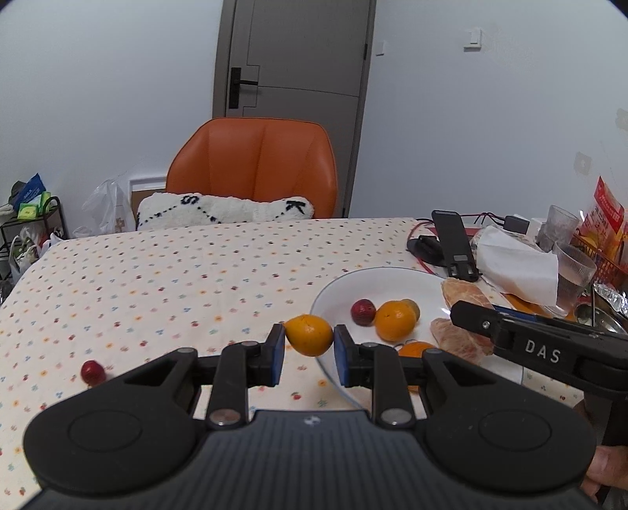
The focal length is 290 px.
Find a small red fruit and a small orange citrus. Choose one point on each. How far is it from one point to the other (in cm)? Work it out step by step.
Small red fruit: pixel (363, 310), depth ~ 27.4 cm
Small orange citrus: pixel (395, 317), depth ~ 25.1 cm
Offset in the image plane ~ 2.6 cm
Depth offset = 27.4 - 25.1 = 2.3 cm
Total distance = sqrt(offset in the image plane**2 + depth offset**2) = sqrt(2.6**2 + 2.3**2) = 3.5 cm
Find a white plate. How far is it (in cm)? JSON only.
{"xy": [380, 285], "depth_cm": 31.0}
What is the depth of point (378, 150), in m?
1.50
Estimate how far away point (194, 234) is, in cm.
43.2
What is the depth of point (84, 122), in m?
1.10
